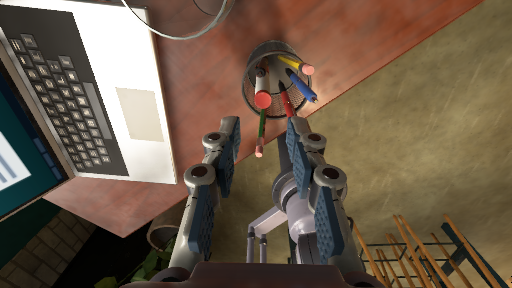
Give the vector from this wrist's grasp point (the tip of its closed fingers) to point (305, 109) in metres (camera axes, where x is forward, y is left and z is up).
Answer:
(0.213, -0.082, 0.059)

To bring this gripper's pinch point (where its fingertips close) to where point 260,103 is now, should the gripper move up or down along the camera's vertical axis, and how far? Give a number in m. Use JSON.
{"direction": "up", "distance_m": 0.039}

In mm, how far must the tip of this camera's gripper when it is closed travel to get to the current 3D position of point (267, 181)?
1566

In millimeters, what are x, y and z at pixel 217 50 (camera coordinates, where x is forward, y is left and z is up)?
(304, 58, 141)

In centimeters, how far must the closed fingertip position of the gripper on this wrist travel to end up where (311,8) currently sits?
23.5

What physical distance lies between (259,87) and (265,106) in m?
0.023

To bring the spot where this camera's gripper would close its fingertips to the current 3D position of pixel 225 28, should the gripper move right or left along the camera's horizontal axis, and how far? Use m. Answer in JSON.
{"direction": "left", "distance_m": 0.049}

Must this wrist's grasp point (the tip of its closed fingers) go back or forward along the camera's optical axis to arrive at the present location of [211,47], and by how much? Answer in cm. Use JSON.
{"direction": "forward", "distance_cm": 16.2}

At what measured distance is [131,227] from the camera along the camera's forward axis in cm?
56.4

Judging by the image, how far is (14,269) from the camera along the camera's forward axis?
1.155m

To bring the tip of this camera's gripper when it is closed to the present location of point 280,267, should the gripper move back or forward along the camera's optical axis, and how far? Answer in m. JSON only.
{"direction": "back", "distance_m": 0.088}

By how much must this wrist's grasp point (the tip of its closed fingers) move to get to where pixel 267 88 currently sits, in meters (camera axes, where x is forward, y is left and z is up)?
(0.070, -0.007, 0.057)

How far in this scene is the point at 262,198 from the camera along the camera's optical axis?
1.788 meters

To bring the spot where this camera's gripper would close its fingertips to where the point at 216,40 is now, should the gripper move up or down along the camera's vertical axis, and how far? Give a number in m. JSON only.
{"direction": "up", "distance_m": 0.151}

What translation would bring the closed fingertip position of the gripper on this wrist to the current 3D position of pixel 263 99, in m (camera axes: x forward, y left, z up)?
(0.059, -0.002, 0.043)

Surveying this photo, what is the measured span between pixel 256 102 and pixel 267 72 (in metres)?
0.087

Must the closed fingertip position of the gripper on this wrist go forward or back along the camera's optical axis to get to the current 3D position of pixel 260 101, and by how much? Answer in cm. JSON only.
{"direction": "forward", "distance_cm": 6.1}

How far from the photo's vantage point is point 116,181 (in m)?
0.465

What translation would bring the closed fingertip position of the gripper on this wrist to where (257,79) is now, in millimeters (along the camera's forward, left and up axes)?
(103, 3, 77)
